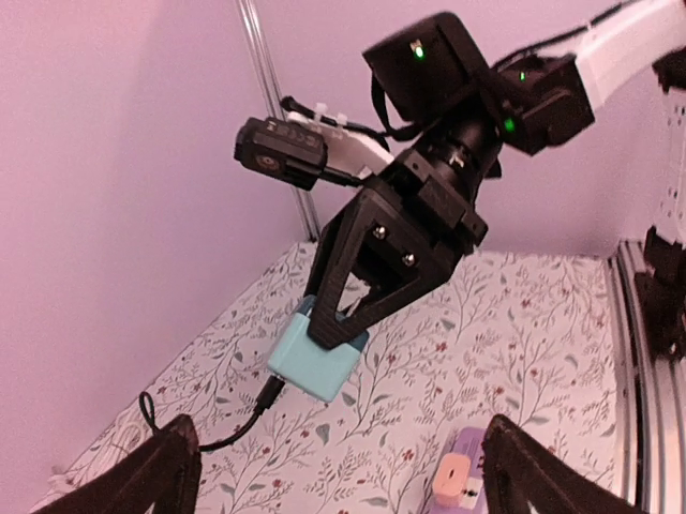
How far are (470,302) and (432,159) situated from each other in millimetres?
422

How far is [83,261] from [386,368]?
488mm

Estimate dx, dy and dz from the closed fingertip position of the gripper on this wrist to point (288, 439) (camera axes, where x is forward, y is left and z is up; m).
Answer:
(0.338, 0.066, -0.192)

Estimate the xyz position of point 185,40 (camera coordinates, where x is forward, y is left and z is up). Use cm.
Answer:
(58.9, 29.9, 41.3)

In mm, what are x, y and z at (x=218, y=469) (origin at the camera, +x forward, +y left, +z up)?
(404, 159, -286)

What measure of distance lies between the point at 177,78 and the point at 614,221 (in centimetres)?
88.8

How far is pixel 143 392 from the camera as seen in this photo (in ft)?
1.82

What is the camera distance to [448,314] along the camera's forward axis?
56.8 centimetres

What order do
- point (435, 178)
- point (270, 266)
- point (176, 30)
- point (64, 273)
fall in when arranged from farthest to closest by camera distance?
1. point (270, 266)
2. point (176, 30)
3. point (64, 273)
4. point (435, 178)

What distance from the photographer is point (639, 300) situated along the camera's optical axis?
447mm

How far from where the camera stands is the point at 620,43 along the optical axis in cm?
20.3

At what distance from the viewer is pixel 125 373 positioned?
1.751 ft

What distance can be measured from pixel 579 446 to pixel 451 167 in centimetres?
35.0

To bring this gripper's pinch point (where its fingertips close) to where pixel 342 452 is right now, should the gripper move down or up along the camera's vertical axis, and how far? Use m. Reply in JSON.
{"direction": "down", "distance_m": 0.191}

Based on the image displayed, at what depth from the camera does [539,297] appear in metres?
0.54

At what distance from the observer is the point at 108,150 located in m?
0.49

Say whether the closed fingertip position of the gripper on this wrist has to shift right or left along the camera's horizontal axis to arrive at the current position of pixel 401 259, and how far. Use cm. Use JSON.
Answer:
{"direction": "right", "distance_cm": 3.2}

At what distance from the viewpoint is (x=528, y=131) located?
0.21 m

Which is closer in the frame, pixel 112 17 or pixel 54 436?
pixel 54 436

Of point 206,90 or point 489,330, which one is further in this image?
point 206,90

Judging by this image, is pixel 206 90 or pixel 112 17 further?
pixel 206 90

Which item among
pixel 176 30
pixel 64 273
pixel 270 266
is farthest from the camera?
pixel 270 266

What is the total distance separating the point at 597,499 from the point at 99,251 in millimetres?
622

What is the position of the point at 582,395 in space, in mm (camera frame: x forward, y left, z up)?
(363, -303, -180)

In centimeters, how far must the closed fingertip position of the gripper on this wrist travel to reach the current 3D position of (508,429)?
4.6

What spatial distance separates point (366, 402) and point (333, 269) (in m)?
0.34

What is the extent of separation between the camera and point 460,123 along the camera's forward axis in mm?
228
